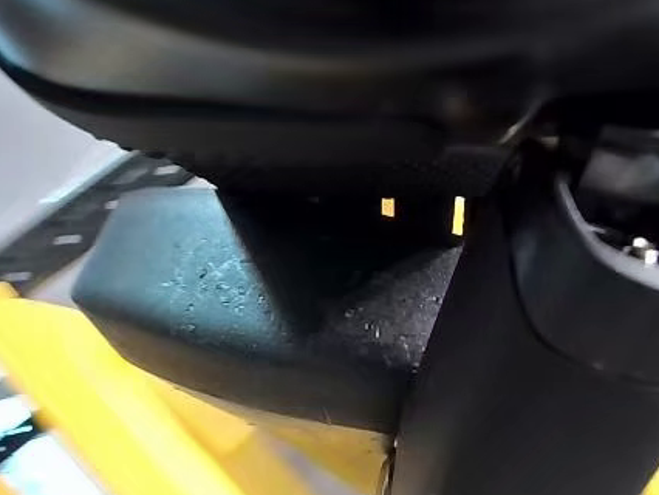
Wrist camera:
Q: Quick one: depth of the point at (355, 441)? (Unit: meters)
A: 0.084 meters
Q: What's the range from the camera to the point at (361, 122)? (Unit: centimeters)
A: 5.5 centimeters
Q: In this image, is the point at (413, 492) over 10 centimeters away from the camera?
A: No
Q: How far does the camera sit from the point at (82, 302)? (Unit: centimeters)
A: 10.1 centimeters
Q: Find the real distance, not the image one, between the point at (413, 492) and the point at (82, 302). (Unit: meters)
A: 0.075 meters
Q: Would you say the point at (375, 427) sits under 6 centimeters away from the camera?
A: No
